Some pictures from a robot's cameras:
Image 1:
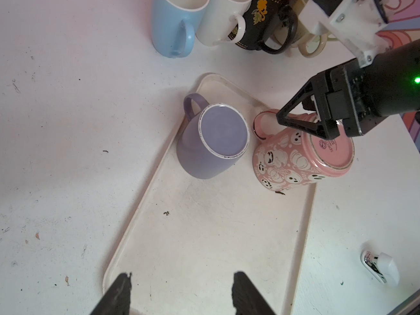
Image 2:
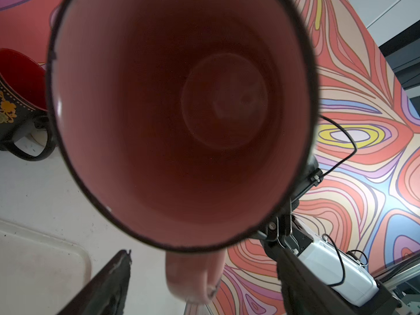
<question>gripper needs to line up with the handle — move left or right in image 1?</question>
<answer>right</answer>
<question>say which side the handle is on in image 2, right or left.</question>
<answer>left</answer>
